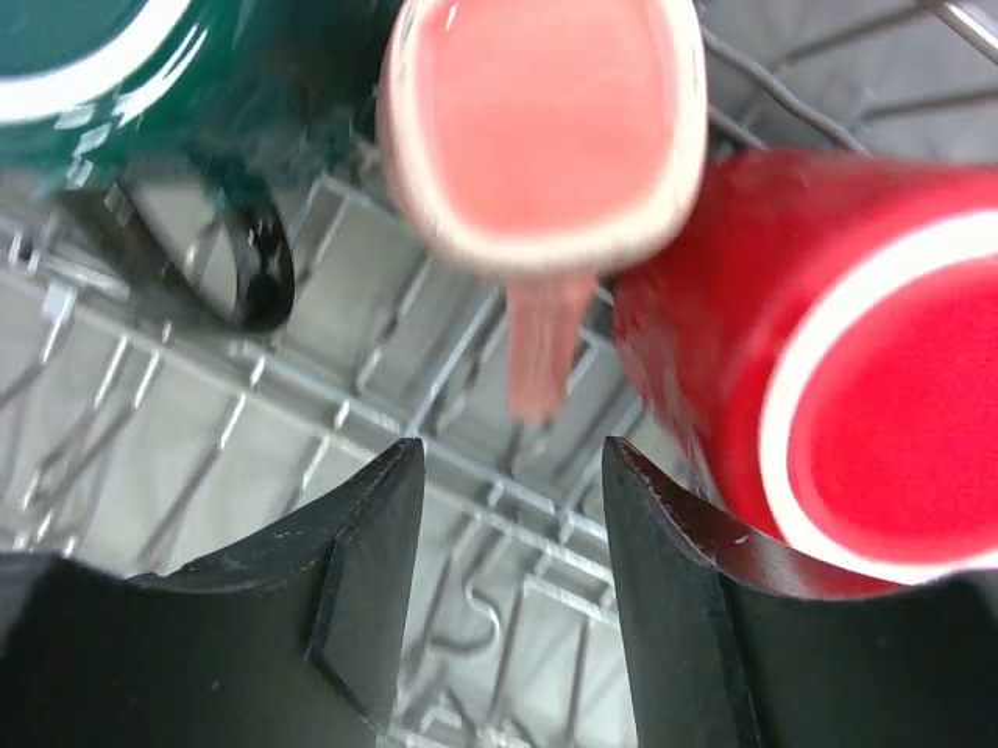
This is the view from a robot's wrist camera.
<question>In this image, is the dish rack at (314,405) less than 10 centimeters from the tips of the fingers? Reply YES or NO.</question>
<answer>YES</answer>
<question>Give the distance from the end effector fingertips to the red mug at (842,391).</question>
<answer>about 8 centimeters</answer>
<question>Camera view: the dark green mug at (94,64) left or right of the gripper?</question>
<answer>left</answer>
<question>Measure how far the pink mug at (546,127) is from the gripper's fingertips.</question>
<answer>about 8 centimeters</answer>
